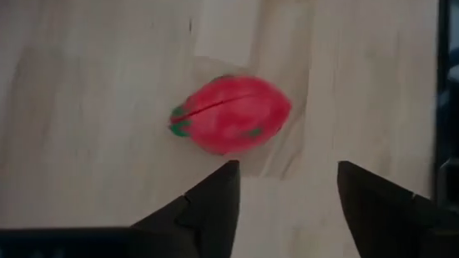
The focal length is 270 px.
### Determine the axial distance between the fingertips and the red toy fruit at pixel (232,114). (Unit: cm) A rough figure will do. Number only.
4

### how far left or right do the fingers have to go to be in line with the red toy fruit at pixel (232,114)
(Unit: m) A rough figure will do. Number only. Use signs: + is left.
+0.03

